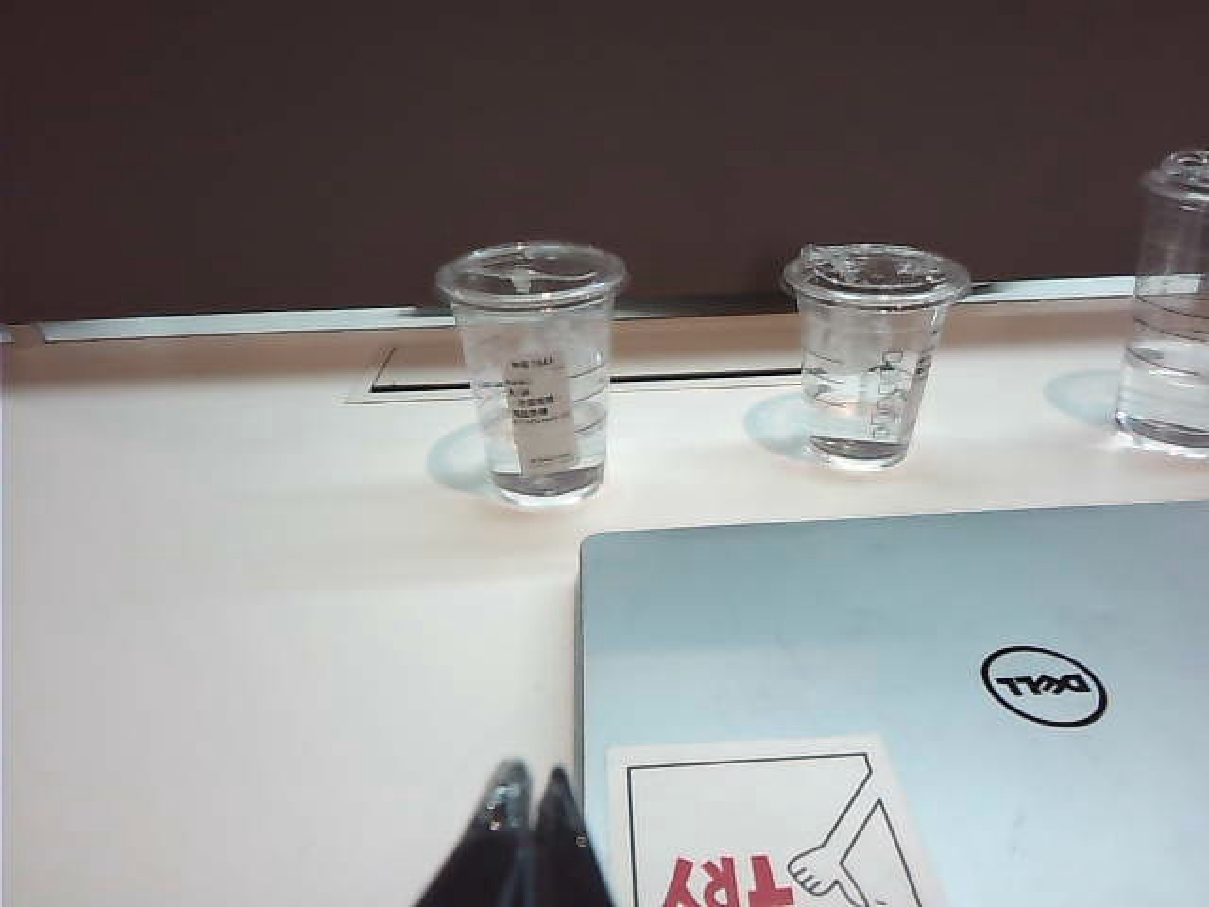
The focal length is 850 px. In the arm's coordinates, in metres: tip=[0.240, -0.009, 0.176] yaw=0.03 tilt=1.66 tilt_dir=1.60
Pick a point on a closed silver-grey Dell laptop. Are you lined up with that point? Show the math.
Closed silver-grey Dell laptop: pixel (888, 645)
Where the gripper would land if lowered straight down: below the image
Gap right in the image ≈ 0.102 m
Gap up in the image ≈ 0.198 m
Image right, in the arm's axes = (cos(yaw), sin(yaw)) = (cos(0.03), sin(0.03)) = (1.000, 0.030)
Image up, in the arm's axes = (-sin(yaw), cos(yaw)) = (-0.030, 1.000)
Move = gap right · image right + gap up · image up = 0.102 · (1.000, 0.030) + 0.198 · (-0.030, 1.000) = (0.096, 0.201) m
New position = tip + move = (0.240, -0.009) + (0.096, 0.201) = (0.336, 0.192) m
Distance to move = √(0.096² + 0.201²) = 0.223 m
Lined up (within 0.02 m)? 0.223 ≥ 0.02, so no
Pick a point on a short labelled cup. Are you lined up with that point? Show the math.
Short labelled cup: pixel (533, 371)
Where the gripper would land if lowered straight down: below the image
Gap right in the image ≈ -0.040 m
Gap up in the image ≈ 0.326 m
Image right, in the arm's axes = (cos(yaw), sin(yaw)) = (cos(0.03), sin(0.03)) = (1.000, 0.030)
Image up, in the arm's axes = (-sin(yaw), cos(yaw)) = (-0.030, 1.000)
Move = gap right · image right + gap up · image up = -0.040 · (1.000, 0.030) + 0.326 · (-0.030, 1.000) = (-0.050, 0.325) m
New position = tip + move = (0.240, -0.009) + (-0.050, 0.325) = (0.190, 0.316) m
Distance to move = √((-0.050)² + 0.325²) = 0.329 m
Lined up (within 0.02 m)? 0.329 ≥ 0.02, so no
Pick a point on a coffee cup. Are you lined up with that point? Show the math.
Coffee cup: pixel (873, 352)
Where the gripper would land if lowered straight down: below the image
Gap right in the image ≈ 0.134 m
Gap up in the image ≈ 0.361 m
Image right, in the arm's axes = (cos(yaw), sin(yaw)) = (cos(0.03), sin(0.03)) = (1.000, 0.030)
Image up, in the arm's axes = (-sin(yaw), cos(yaw)) = (-0.030, 1.000)
Move = gap right · image right + gap up · image up = 0.134 · (1.000, 0.030) + 0.361 · (-0.030, 1.000) = (0.123, 0.365) m
New position = tip + move = (0.240, -0.009) + (0.123, 0.365) = (0.363, 0.356) m
Distance to move = √(0.123² + 0.365²) = 0.385 m
Lined up (within 0.02 m)? 0.385 ≥ 0.02, so no
